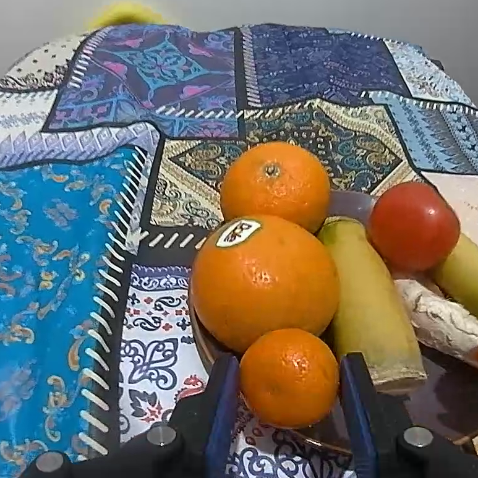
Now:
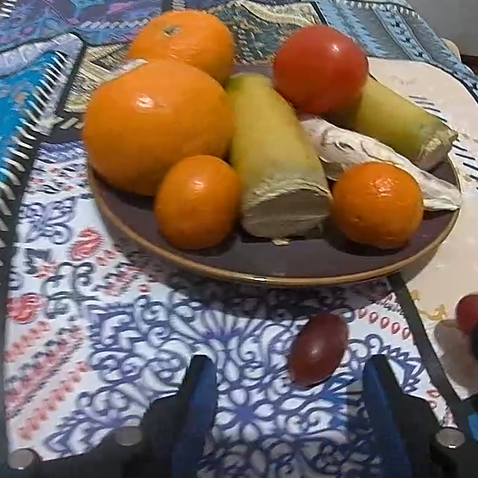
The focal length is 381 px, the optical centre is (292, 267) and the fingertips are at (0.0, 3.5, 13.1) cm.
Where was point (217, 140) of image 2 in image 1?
[324, 317]
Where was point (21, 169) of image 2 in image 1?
[115, 299]
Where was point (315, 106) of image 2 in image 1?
[408, 266]
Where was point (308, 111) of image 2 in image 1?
[401, 270]
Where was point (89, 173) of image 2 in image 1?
[192, 318]
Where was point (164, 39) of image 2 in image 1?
[266, 182]
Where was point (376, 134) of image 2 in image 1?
[459, 296]
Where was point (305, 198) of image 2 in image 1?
[405, 382]
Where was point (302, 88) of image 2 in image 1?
[397, 249]
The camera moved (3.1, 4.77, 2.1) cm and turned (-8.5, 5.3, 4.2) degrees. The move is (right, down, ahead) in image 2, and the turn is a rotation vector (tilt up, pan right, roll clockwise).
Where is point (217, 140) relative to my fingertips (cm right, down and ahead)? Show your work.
Same point in image 1: (324, 317)
Lens distortion: small
With the camera's turn undone = (324, 317) rotated by (8.5, -5.3, -4.2) degrees = (290, 259)
Parallax in y = 259 − 140 = 119 px
Pixels from centre = 259 − 267 = -8 px
Depth = (focal length × move down − pixels from centre × move ahead) / parallax = (381 × 4.77 − (-8) × 2.1) / 119 = (1817.37 − (-16.8)) / 119 = 1834.17 / 119 = 15.4 cm
Right of the camera ≈ -3.2 cm
Down from the camera ≈ -5.5 cm
From the fingertips = (right, down, depth) − fingertips = (-3.2, -5.5, 15.4) − (0.0, 3.5, 13.1) = (-3.2, -9.0, 2.3) cm
Would closing now pinch that exact spot? no
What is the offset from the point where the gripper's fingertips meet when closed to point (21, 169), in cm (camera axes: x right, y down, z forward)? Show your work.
Same point in image 1: (115, 299)
Lens distortion: too large to triangulate
Depth by eye ≈ 15.5 cm
Right of the camera ≈ -13.9 cm
Down from the camera ≈ -5.0 cm
From the fingertips = (right, down, depth) − fingertips = (-13.9, -5.0, 15.5) − (0.0, 3.5, 13.1) = (-13.9, -8.5, 2.4) cm
Would closing now pinch that exact spot? no
